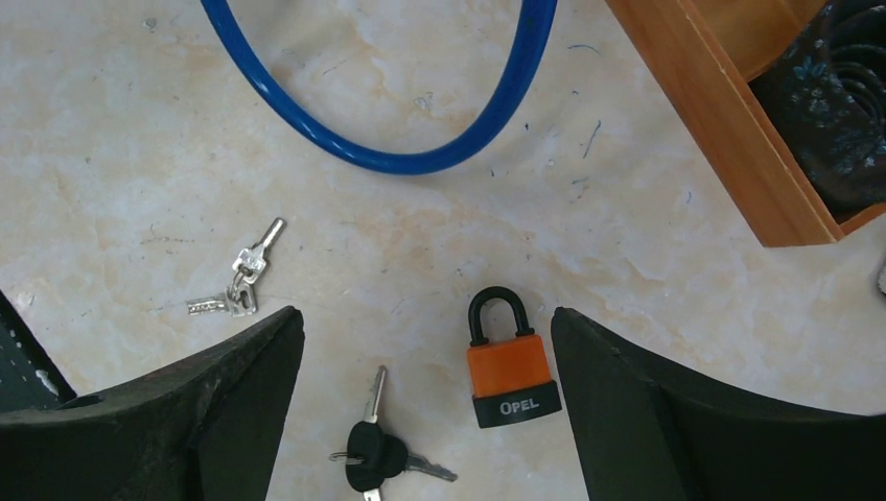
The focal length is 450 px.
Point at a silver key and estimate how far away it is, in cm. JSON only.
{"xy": [250, 263], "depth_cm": 26.2}
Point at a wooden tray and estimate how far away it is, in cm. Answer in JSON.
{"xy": [708, 42], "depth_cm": 21.7}
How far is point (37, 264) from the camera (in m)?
0.264
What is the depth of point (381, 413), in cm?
26.0
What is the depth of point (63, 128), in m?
0.267
